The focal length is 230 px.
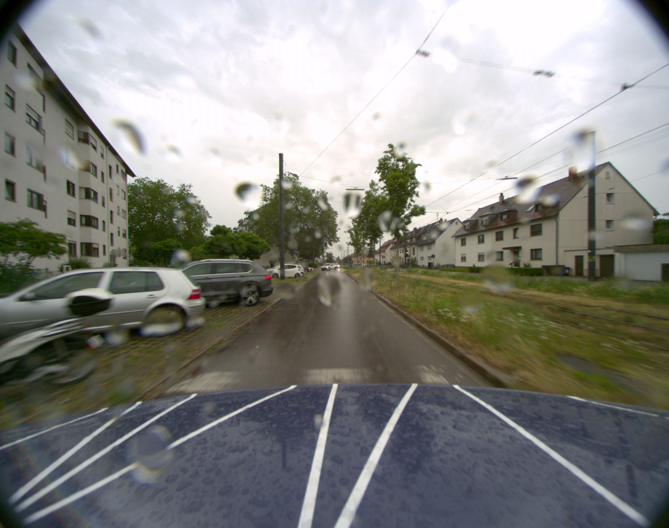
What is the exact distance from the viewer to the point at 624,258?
58.4 ft

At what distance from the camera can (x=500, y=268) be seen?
27955 mm

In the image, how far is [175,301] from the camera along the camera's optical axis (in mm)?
5026

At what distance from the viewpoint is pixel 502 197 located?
37.6 metres

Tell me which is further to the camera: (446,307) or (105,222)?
(105,222)

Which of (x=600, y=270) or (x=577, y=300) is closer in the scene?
(x=577, y=300)

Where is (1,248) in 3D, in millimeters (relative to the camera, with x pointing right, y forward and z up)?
(-14804, 10397, 788)

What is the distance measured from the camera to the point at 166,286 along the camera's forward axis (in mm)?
5031

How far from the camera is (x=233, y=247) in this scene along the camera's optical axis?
2252 cm

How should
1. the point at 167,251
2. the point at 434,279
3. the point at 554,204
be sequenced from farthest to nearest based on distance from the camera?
the point at 167,251 > the point at 554,204 > the point at 434,279

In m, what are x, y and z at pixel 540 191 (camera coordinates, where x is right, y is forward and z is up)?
(26.60, 30.57, 9.78)

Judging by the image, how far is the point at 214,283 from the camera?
767cm

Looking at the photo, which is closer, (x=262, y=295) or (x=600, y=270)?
(x=262, y=295)

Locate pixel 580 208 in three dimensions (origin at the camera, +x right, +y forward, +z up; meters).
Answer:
(24.97, 23.96, 5.91)

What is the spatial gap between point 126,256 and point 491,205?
5523 cm

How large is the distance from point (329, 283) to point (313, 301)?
8.44m

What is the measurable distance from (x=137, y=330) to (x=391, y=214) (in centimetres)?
924

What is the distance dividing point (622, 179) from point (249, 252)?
131 feet

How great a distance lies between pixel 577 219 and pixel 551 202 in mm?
3041

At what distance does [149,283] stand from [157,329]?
0.97 meters

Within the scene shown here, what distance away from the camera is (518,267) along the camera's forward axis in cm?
2516

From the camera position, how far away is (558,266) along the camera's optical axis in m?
23.4

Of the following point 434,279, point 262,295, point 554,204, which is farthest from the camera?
point 554,204
